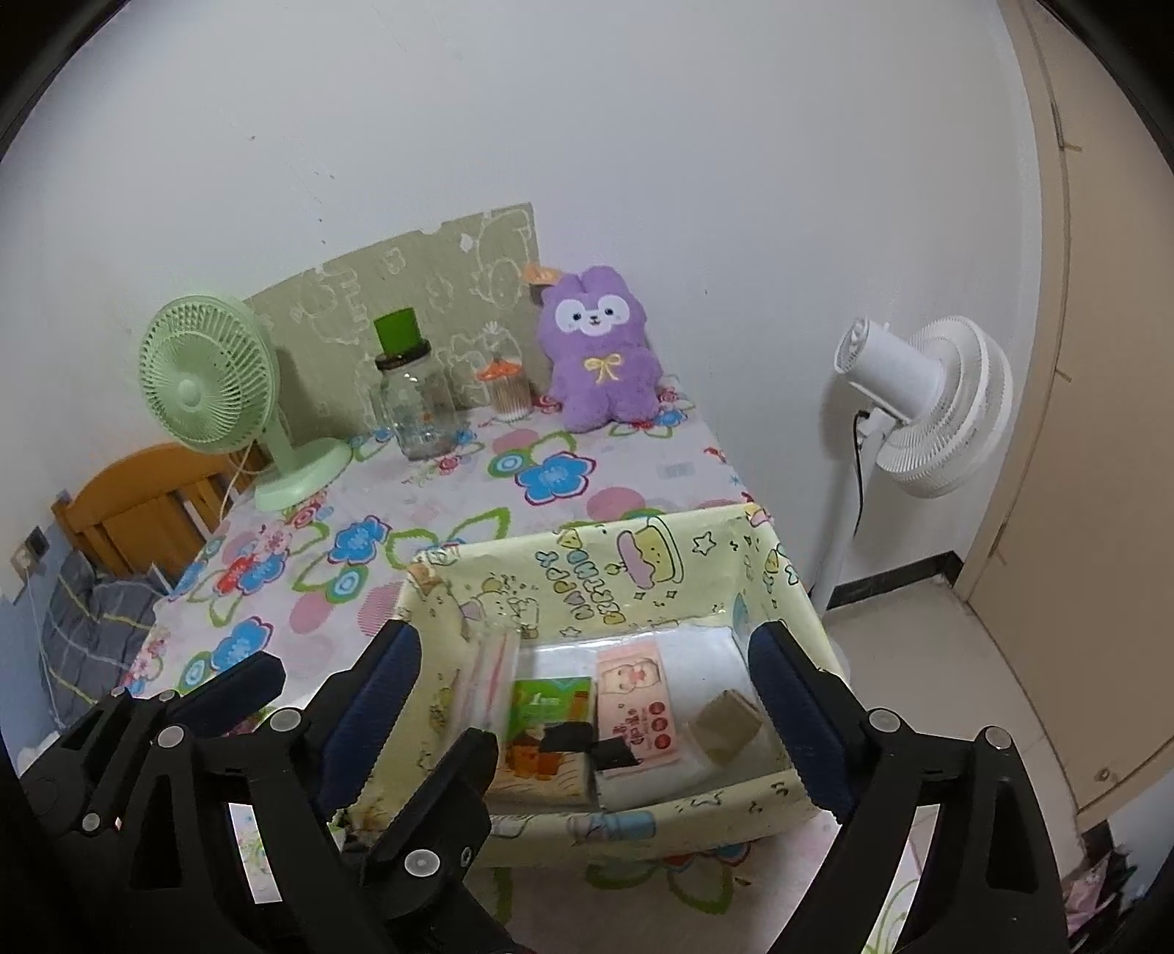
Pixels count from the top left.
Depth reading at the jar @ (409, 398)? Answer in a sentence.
The distance between the camera and the jar @ (409, 398) comes out to 507mm.
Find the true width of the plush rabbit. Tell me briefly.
Width-wise, the plush rabbit comes in at 120mm.
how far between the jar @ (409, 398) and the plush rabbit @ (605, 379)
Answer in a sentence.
The straight-line distance between the jar @ (409, 398) and the plush rabbit @ (605, 379) is 235mm.
